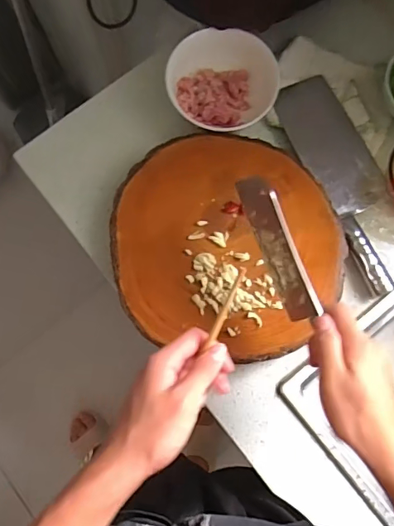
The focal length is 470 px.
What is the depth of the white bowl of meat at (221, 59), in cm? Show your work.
Endpoints: (165, 79), (280, 79)
Physical size ~ 16.0 cm
Size in the image = 280 - 165 = 115 px
Depth = focal length * physical size / size in the image = 470 * 16.0 / 115 = 65.4 cm
